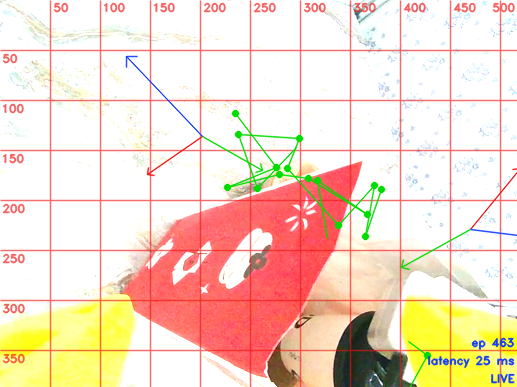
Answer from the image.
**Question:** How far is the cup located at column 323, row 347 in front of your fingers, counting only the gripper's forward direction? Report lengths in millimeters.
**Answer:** About 112 millimetres.

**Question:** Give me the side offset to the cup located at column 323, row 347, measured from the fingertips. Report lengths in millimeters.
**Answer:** Right 48 millimetres.

